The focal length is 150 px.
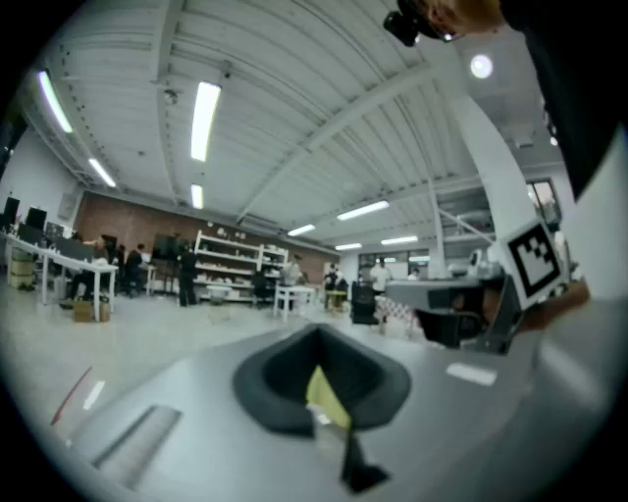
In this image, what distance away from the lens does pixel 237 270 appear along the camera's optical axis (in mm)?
4219

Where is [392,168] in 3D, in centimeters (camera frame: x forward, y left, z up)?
(200.0, -125.2, 131.5)

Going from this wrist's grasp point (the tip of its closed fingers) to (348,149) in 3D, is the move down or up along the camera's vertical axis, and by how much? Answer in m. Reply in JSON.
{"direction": "up", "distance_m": 1.478}

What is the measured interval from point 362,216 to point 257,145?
303.1cm

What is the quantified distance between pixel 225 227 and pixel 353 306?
4.374 m

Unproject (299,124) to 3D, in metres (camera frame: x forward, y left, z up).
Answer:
(1.468, 0.173, 1.549)

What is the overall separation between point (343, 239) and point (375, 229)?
1.342m

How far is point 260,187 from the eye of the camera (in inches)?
113.44

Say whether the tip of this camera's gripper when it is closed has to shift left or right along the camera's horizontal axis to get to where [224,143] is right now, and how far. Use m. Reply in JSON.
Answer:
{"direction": "left", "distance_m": 1.337}

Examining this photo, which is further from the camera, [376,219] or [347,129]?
[376,219]

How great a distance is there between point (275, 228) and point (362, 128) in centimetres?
398.2

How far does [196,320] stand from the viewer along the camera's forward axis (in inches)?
84.30

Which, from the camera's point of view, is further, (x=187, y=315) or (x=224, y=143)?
(x=187, y=315)

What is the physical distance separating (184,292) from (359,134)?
14.419ft

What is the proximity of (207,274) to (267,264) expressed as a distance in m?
1.912

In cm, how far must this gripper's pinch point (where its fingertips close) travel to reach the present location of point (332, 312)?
457.4

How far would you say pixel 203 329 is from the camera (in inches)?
74.27

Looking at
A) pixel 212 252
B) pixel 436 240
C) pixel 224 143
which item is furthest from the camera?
pixel 436 240

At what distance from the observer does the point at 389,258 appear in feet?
18.438

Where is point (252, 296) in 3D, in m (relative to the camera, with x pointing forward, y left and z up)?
(4.421, 1.966, -1.475)

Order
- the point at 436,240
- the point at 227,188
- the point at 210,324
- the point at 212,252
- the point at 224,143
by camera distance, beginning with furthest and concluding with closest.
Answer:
the point at 436,240 → the point at 212,252 → the point at 227,188 → the point at 210,324 → the point at 224,143

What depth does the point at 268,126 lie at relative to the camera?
1.485 metres

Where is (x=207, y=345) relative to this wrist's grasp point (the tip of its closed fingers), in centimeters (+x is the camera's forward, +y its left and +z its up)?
(139.1, 141.6, -120.6)

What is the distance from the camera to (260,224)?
178.42 inches

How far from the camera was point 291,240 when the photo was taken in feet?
18.639

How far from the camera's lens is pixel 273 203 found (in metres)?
3.573
